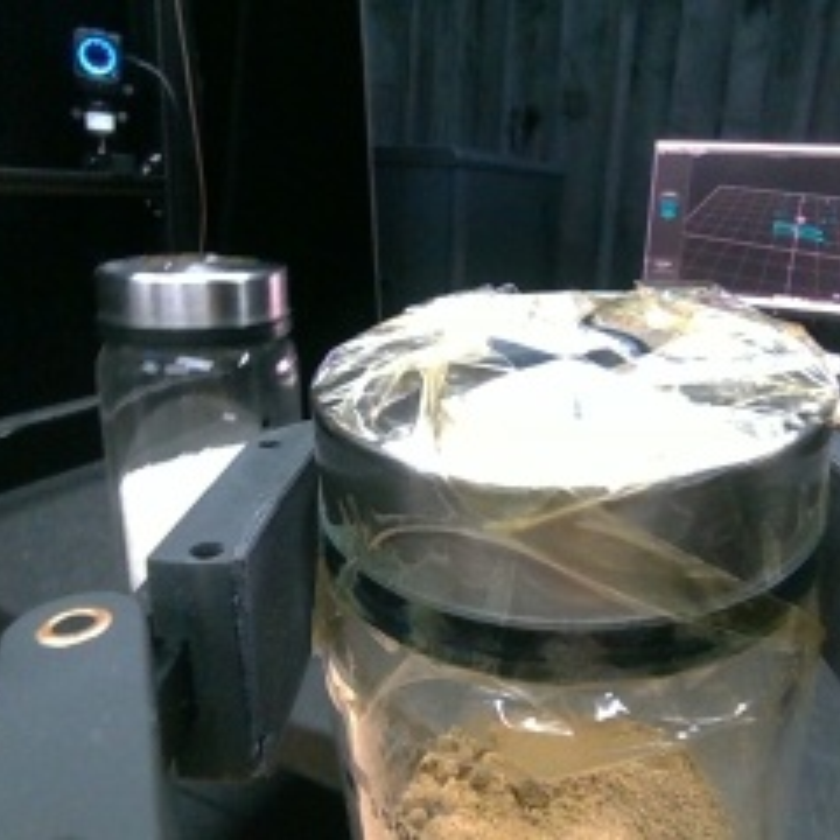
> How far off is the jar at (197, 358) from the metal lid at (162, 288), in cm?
2.0 centimetres
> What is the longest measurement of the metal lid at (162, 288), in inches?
1.9 inches
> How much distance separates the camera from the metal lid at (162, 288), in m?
0.194 metres
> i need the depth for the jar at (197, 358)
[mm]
202 millimetres
